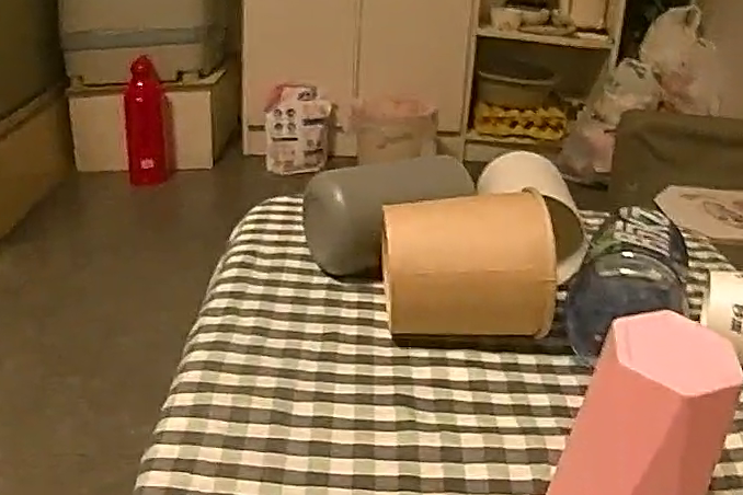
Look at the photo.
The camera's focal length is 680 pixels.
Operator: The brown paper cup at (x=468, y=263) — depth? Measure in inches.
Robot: About 13.7in.
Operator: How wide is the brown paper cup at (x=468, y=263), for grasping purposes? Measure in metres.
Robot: About 0.090m.
